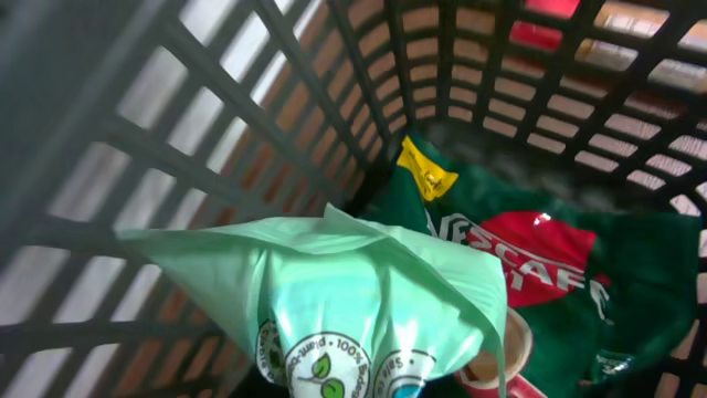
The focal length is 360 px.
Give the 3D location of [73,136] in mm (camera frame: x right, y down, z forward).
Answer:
(-86, -19, 108)

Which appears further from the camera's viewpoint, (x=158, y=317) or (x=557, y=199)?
(x=557, y=199)

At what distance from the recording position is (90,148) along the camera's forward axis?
0.371 feet

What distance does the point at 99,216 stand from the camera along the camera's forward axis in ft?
0.409

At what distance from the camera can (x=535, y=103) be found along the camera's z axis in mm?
235

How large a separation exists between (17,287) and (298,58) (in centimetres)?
14.1

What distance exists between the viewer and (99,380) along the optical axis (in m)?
0.150

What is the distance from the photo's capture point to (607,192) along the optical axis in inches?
10.49

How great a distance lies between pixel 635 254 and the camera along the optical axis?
0.216 m

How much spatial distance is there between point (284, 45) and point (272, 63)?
0.011 meters

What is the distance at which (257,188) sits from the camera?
0.190 metres

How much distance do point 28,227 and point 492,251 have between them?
0.211m

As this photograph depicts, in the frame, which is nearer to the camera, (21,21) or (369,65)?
(21,21)

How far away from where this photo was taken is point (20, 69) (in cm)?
9.2

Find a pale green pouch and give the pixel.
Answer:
[330,299]

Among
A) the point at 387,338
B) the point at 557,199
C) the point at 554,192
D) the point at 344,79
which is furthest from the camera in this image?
the point at 554,192

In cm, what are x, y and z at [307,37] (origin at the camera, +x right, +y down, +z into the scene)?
(-2.3, -8.0, 17.6)

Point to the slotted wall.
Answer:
(221,144)

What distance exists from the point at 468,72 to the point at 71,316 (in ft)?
0.807
